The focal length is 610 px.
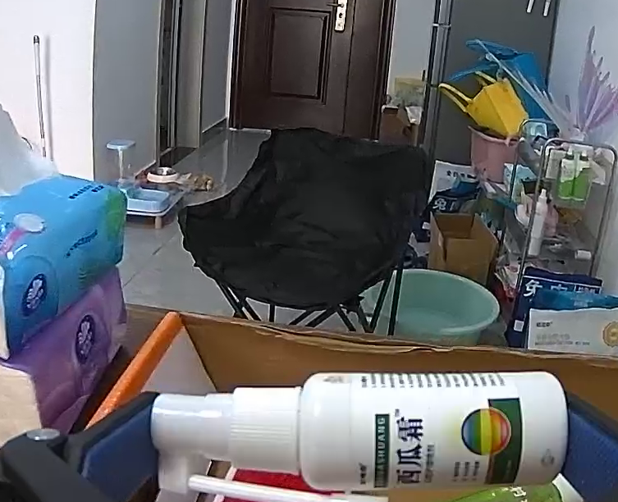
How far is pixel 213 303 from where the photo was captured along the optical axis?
211.0 cm

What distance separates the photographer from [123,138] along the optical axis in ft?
9.674

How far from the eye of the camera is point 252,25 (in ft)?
14.694

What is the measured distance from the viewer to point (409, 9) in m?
4.275

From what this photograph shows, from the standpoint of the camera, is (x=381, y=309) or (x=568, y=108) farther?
(x=568, y=108)

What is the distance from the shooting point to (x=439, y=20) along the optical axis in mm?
2715

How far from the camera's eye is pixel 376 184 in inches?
62.38

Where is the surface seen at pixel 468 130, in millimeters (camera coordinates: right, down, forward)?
(744, -572, 2790)

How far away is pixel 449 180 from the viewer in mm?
2785

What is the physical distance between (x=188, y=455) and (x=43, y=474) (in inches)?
2.18

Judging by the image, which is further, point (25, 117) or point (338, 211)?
point (25, 117)

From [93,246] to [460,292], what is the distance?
5.546 feet

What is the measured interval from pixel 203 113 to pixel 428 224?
2244 mm

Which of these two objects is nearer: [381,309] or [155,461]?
[155,461]

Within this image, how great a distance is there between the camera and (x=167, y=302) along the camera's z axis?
209.3cm

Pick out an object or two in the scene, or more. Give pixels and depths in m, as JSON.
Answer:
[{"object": "open cardboard box", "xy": [444, 358], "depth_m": 0.316}, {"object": "white spray bottle", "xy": [428, 426], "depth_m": 0.126}, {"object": "black chair", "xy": [304, 210], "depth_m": 1.652}]

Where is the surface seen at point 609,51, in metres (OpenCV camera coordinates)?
(1.047, -0.710, 1.899)

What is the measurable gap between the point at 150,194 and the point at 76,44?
29.81 inches
